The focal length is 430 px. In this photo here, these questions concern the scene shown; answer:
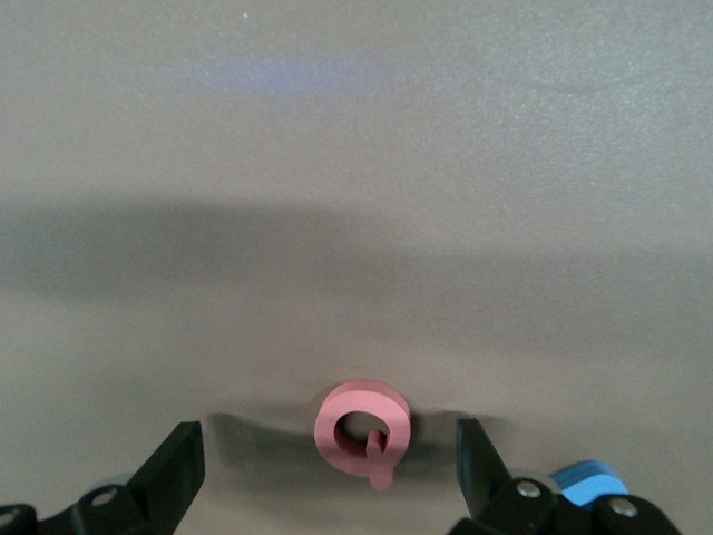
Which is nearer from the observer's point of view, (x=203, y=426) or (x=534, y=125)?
(x=534, y=125)

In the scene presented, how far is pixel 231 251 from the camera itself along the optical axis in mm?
141

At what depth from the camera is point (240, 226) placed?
0.456 ft

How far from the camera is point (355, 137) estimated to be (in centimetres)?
13.1

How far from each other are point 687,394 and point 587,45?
0.12 meters

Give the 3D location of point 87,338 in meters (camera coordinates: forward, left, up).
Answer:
(0.151, 0.096, -0.024)

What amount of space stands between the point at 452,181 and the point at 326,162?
3.9 centimetres

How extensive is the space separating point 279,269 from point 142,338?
0.06 m

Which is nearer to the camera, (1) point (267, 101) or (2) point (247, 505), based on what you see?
(1) point (267, 101)

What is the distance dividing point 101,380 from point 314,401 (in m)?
0.08

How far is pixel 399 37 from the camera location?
0.12 meters

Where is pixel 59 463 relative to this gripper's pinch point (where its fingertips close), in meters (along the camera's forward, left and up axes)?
(0.001, 0.105, -0.015)

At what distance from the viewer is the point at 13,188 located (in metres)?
0.14

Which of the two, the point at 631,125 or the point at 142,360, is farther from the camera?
the point at 142,360

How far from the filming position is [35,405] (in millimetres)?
159

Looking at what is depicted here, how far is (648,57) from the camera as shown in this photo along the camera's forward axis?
121mm

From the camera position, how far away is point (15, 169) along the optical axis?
0.14 metres

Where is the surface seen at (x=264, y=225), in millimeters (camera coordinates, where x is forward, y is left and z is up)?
(139, 30, 14)

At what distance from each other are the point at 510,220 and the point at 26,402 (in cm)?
18.5

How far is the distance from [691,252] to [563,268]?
0.127ft

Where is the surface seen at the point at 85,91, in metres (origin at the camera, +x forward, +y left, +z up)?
(0.133, 0.085, 0.055)

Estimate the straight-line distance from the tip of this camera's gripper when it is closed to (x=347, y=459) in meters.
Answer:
0.02

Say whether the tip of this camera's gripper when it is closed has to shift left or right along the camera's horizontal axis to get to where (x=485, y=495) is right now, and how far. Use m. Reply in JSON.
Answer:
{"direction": "right", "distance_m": 0.045}

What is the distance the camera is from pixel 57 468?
16.5 cm

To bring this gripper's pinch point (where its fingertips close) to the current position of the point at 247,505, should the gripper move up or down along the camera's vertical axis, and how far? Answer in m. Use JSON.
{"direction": "down", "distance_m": 0.031}
